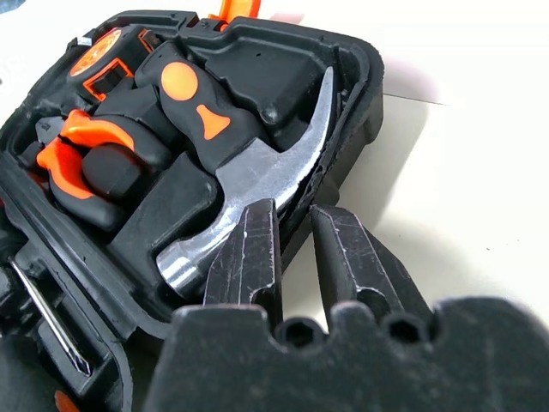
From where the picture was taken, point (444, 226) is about 4.7 inches away.
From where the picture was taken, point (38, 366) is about 5.1 inches away.
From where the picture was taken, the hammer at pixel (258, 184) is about 4.9 inches away.
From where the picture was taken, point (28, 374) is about 5.0 inches away.
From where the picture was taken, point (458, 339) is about 1.8 inches away.
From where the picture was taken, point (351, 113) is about 4.6 inches away.
